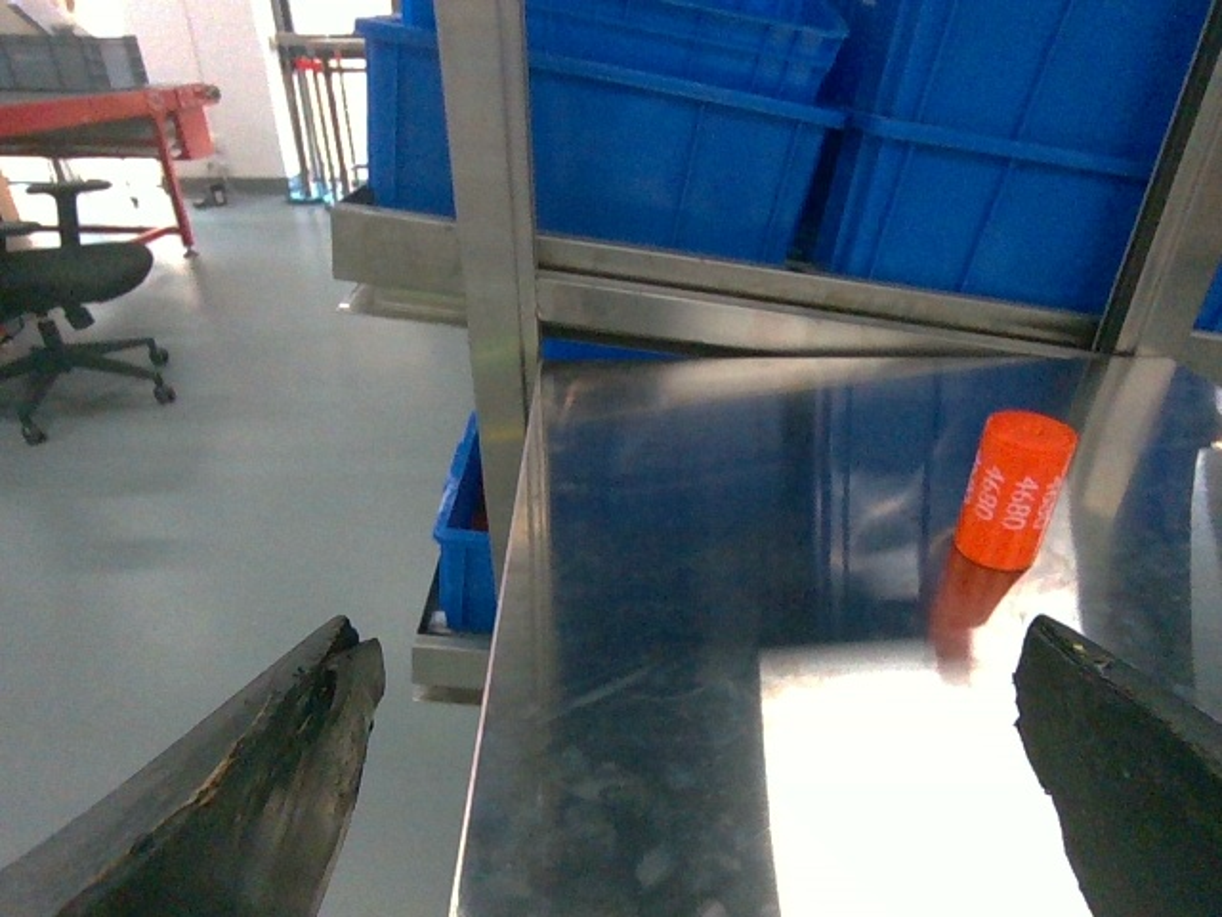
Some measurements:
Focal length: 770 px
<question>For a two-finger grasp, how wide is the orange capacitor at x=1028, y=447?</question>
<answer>0.046 m.</answer>
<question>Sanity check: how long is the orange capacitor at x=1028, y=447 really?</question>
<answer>0.092 m.</answer>
